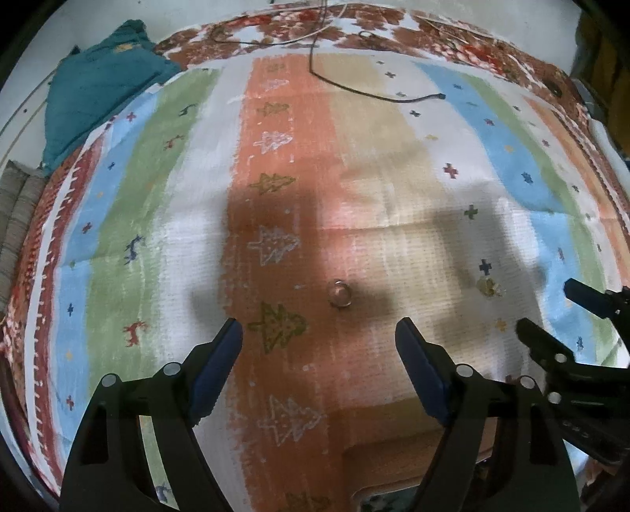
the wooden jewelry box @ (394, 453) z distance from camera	13 centimeters.
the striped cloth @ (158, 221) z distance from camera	19 centimeters.
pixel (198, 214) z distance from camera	20 centimeters.
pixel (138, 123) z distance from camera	28 centimeters.
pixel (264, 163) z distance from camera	22 centimeters.
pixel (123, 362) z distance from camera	15 centimeters.
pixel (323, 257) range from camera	19 centimeters.
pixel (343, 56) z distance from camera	33 centimeters.
